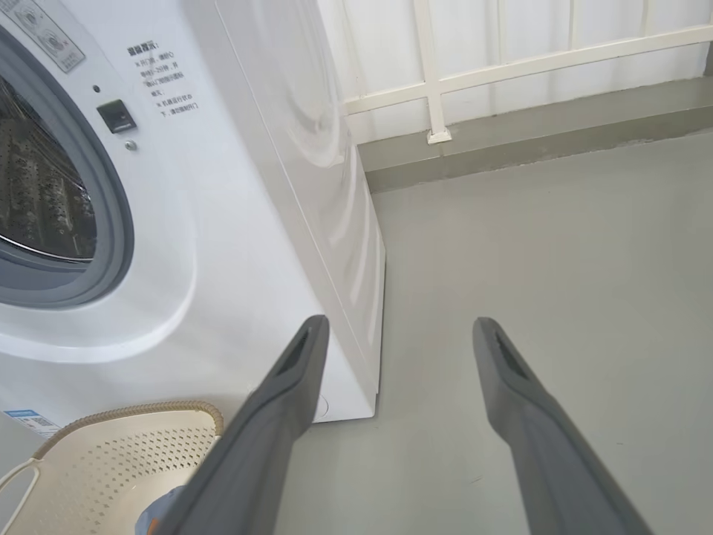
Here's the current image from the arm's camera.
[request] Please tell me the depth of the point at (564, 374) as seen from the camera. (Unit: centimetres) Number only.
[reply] 47.6
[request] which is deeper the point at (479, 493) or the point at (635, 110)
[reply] point at (635, 110)
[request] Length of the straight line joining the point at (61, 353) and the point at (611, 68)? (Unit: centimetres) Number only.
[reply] 133.6
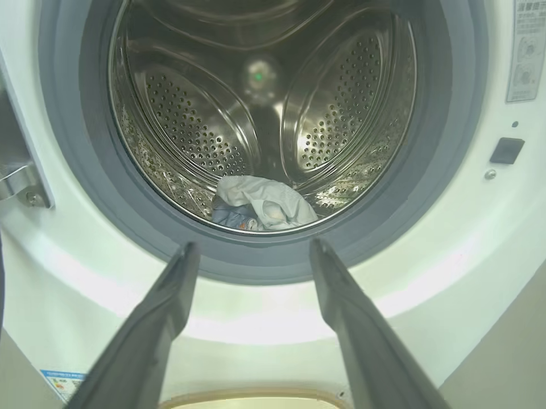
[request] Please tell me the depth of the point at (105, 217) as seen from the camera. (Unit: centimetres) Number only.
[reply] 24.2
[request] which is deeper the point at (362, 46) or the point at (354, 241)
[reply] point at (362, 46)
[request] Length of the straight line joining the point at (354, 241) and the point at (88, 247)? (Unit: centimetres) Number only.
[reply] 25.5
